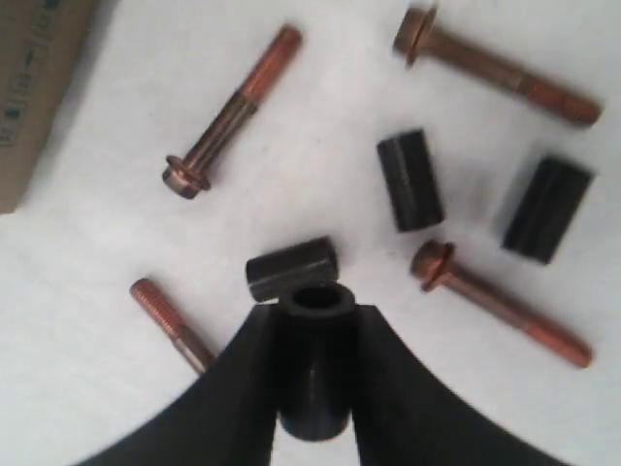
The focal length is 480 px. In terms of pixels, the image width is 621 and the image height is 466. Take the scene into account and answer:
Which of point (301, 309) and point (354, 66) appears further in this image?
point (354, 66)

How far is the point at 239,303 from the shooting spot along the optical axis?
221 millimetres

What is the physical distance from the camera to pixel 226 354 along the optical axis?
9.0 centimetres

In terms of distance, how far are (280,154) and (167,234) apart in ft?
0.214

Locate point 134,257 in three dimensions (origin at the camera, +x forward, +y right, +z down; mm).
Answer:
(227, -83, 22)

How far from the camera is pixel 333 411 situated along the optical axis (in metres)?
0.105

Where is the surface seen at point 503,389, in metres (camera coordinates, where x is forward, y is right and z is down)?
(0.216, 0.086, 0.079)

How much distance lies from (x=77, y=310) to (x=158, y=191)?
75mm

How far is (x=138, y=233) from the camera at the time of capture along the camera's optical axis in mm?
226

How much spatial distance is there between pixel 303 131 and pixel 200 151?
4.5 cm

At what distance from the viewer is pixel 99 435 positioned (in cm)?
23.6

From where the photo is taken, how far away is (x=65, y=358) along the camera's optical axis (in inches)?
9.44

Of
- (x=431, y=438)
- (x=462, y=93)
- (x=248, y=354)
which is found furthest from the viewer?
(x=462, y=93)

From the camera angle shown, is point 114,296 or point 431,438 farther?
point 114,296

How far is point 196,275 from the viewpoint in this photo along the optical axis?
221 millimetres

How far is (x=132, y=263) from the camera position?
8.97 inches

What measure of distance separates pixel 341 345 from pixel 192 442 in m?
0.044
